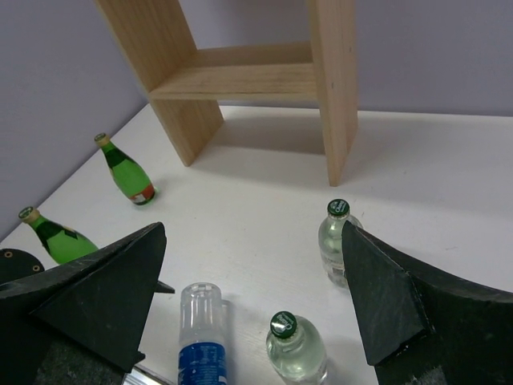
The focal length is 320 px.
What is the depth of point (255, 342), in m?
0.472
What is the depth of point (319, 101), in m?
0.510
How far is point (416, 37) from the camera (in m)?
0.634
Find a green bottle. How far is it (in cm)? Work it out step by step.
Position in the image: (131, 178)
Edge pixels: (101, 149), (151, 199)
Size in the image = √((151 - 101)² + (199 - 149)²) = 71 px
Actual size ≈ 15.6 cm
Distance = focal length × actual size / size in the image = 320 × 15.6 / 71 = 70.3 cm
